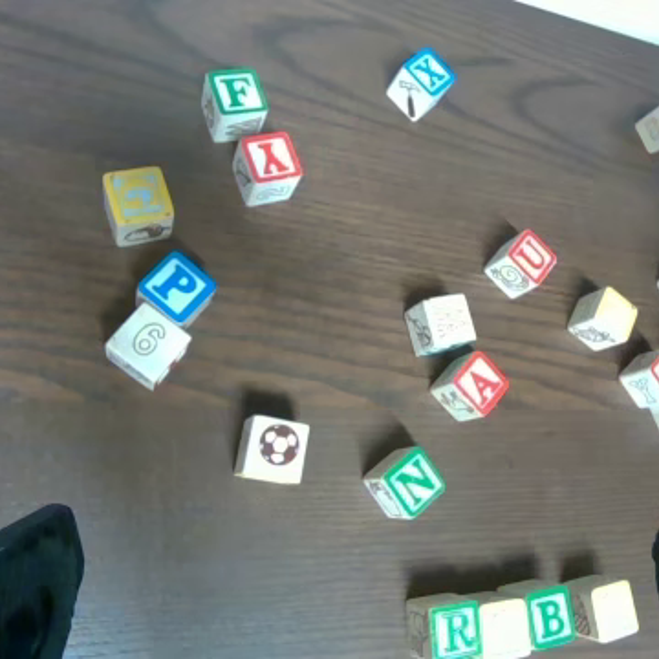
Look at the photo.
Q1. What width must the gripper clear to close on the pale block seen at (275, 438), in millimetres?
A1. 33

